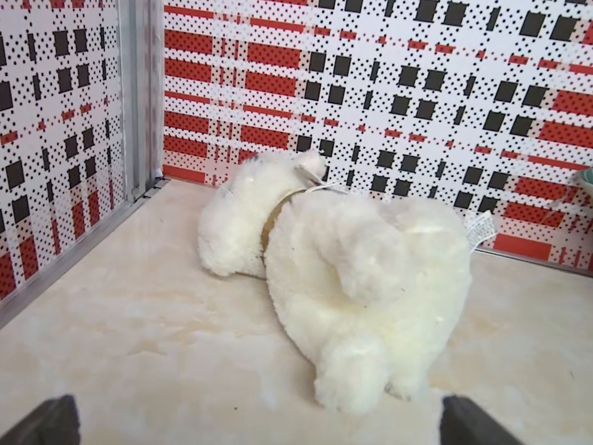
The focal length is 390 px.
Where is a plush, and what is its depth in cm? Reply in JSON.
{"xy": [354, 277], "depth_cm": 22.4}
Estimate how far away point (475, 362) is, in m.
0.311
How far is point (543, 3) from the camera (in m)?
0.397
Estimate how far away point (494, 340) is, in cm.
33.7
